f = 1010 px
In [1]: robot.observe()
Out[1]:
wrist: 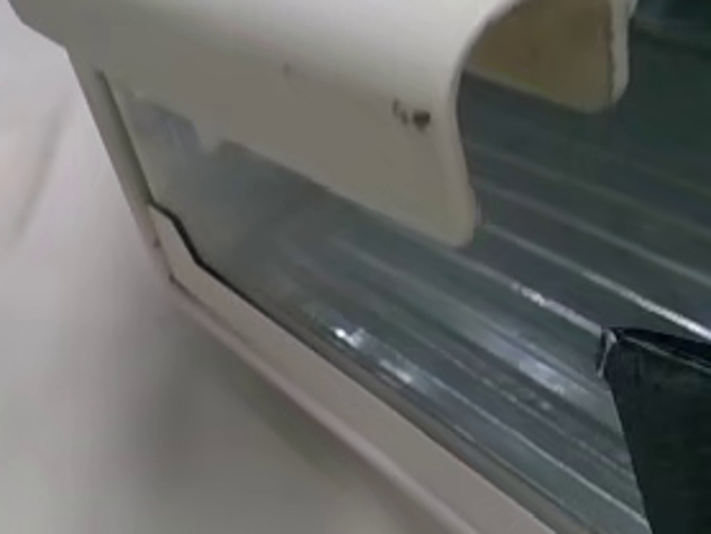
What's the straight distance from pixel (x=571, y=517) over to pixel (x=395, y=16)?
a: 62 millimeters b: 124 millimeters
b
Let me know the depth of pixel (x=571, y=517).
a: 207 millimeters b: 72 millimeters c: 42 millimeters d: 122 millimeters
a
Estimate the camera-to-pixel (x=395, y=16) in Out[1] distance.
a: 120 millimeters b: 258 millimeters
a
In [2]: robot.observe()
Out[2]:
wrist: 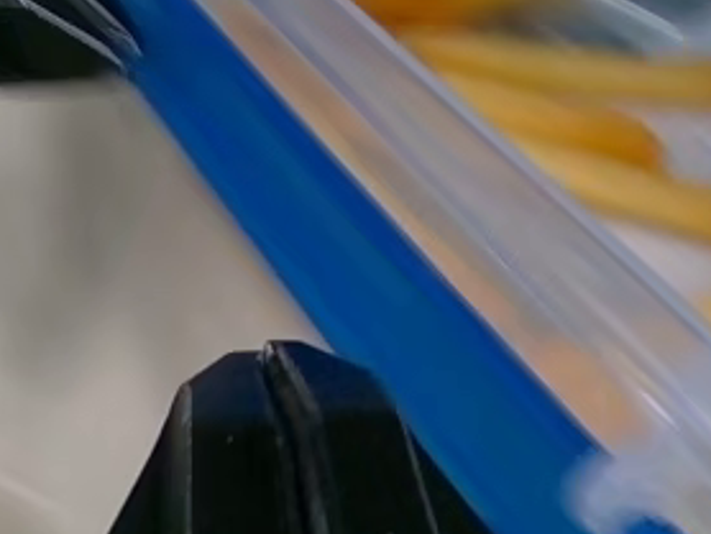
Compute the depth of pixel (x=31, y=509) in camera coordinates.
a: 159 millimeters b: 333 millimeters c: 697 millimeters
a
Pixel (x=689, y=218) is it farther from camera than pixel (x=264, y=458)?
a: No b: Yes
b
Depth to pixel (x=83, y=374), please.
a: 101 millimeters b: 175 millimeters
b
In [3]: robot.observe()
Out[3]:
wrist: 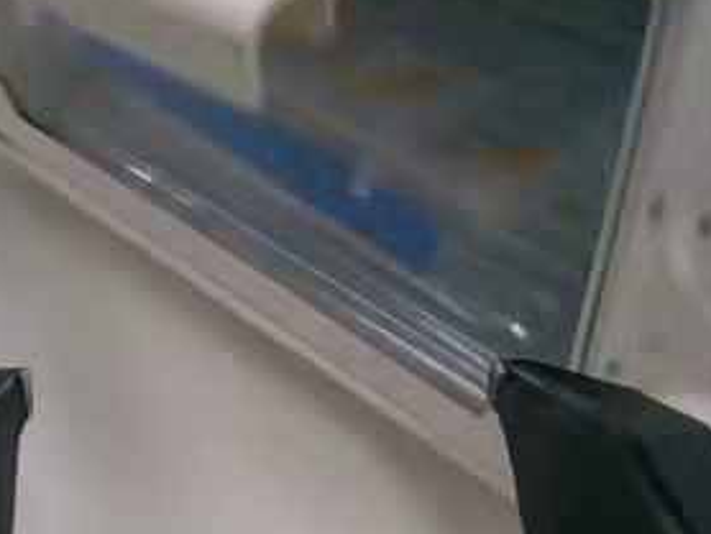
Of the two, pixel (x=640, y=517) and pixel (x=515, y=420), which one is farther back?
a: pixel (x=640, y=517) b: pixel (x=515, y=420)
b
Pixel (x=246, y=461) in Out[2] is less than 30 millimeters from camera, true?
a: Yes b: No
b
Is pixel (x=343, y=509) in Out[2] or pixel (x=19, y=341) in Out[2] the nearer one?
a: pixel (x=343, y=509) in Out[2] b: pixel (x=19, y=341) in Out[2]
a
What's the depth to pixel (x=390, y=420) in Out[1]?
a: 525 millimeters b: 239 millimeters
b
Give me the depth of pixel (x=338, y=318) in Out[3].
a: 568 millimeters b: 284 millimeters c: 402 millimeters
b
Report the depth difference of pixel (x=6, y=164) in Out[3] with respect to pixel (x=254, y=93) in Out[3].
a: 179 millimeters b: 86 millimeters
a
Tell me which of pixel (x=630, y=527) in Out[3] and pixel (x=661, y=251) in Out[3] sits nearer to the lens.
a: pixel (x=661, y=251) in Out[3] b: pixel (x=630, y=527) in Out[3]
b
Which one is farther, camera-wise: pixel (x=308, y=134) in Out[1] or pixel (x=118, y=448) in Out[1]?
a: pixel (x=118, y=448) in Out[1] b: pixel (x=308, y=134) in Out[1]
a
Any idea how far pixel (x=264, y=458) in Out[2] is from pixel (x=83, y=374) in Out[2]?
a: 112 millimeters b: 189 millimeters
a
